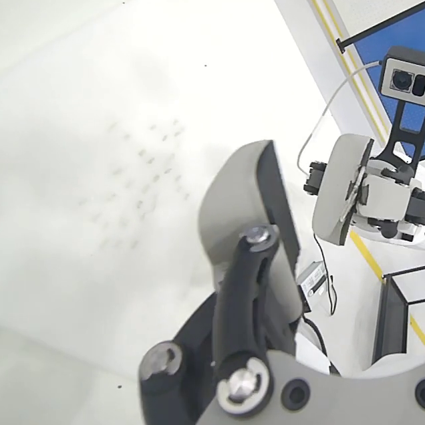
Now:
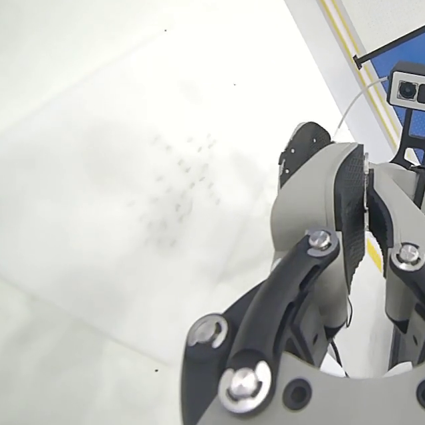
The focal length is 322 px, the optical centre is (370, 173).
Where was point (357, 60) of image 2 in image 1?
[340, 44]
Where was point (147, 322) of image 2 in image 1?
[107, 334]
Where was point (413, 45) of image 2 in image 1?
[397, 29]
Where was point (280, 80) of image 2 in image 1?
[257, 62]
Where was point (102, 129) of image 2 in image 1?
[47, 115]
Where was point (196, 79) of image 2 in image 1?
[161, 59]
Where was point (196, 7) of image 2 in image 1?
out of view
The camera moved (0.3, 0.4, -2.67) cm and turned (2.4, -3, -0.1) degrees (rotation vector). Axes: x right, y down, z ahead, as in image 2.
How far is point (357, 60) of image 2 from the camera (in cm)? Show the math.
Same point in image 1: (340, 44)
Lens distortion: small
Without the rotation = (340, 44) rotated by (-2.4, 3, 0.1) degrees = (357, 60)
Parallax in x = 357 − 357 = 0 px, too small to triangulate
Estimated depth ≈ 310.4 cm
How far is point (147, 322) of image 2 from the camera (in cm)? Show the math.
Same point in image 1: (107, 334)
Lens distortion: too large to triangulate
Estimated depth ≈ 24.4 cm
